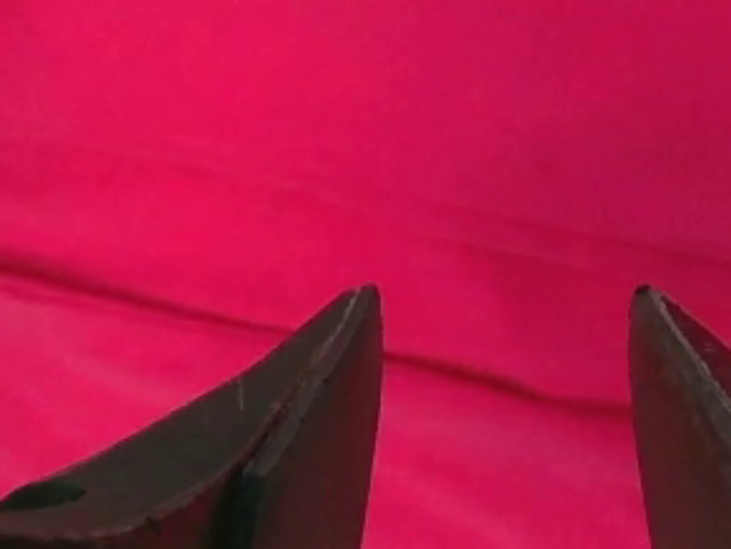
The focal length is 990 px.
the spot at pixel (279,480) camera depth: 88 millimetres
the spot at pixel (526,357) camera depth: 224 millimetres
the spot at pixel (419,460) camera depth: 245 millimetres
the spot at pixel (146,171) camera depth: 251 millimetres
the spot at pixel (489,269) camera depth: 220 millimetres
